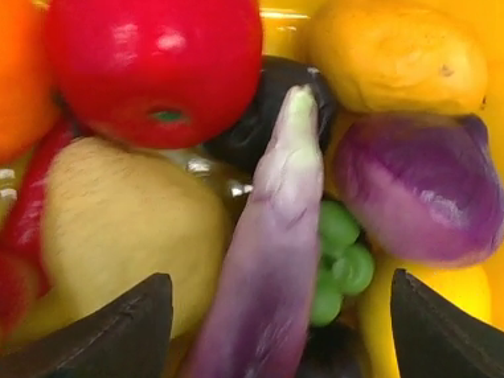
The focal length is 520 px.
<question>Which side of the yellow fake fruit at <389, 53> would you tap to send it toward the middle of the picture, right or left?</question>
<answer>right</answer>
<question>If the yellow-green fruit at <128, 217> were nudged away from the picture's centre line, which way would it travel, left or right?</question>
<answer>left</answer>
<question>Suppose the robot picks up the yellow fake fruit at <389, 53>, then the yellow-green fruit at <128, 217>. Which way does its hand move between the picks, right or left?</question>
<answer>left</answer>
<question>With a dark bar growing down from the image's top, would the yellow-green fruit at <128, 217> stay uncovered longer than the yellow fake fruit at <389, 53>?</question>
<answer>yes</answer>
